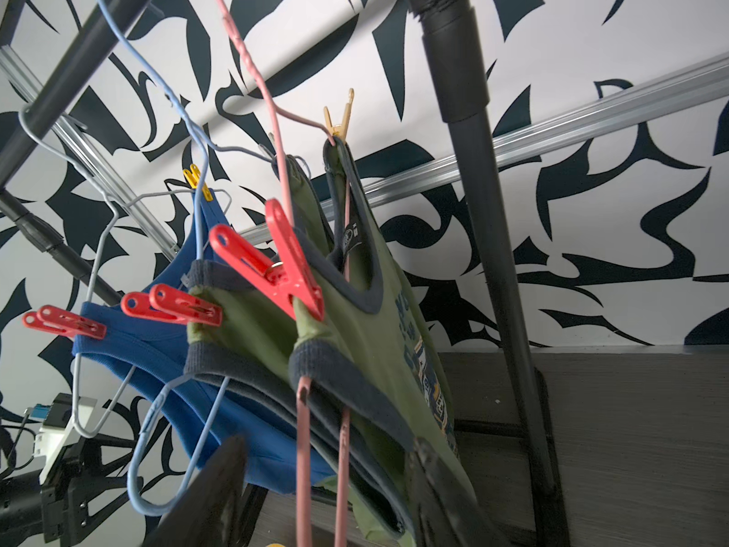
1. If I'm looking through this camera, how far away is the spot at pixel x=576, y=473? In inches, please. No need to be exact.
19
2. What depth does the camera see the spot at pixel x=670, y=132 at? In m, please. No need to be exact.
0.40
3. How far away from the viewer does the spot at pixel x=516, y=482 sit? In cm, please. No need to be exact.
50
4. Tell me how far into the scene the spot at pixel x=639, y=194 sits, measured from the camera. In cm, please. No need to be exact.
44
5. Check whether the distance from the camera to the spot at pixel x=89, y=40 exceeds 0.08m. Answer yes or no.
yes
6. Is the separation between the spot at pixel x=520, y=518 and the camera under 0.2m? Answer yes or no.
no
